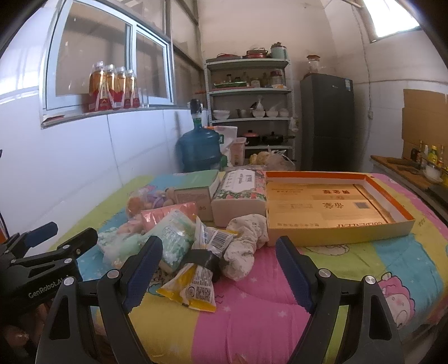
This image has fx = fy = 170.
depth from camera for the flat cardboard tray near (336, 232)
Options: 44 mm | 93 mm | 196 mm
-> 196 mm
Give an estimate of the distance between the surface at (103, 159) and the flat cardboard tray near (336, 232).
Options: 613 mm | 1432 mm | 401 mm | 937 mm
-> 613 mm
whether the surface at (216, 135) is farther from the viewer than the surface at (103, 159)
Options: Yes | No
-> Yes
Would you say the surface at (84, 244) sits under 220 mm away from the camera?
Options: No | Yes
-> Yes
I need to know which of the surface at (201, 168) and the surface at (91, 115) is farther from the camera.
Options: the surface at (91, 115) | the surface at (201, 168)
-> the surface at (201, 168)
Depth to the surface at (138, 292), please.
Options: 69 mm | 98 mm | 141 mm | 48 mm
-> 69 mm
